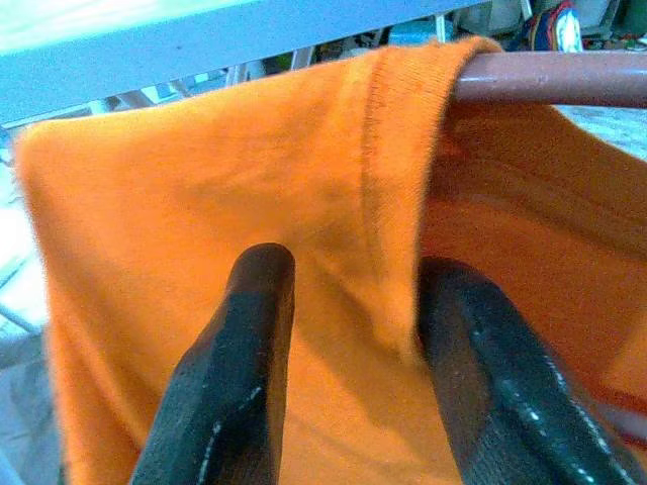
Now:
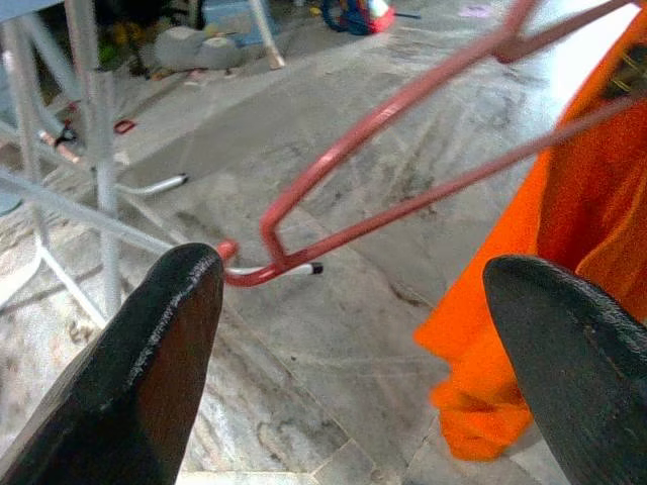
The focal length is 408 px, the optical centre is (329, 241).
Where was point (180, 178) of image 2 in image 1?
hidden
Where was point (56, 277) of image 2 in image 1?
hidden
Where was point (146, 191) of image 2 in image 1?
hidden
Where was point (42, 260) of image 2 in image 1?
hidden
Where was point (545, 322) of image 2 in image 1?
on the gripper
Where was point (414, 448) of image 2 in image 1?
out of view
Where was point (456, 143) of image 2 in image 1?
hidden
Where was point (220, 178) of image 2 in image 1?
hidden
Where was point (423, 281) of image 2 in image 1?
hidden
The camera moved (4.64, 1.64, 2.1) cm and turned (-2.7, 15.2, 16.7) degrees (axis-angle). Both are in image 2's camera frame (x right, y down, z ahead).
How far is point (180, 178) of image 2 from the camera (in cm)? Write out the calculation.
In image 1: hidden, so can't triangulate
Depth by eye ≈ 120.0 cm
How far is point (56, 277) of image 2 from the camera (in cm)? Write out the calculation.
In image 1: hidden, so can't triangulate
Depth by eye ≈ 103.7 cm
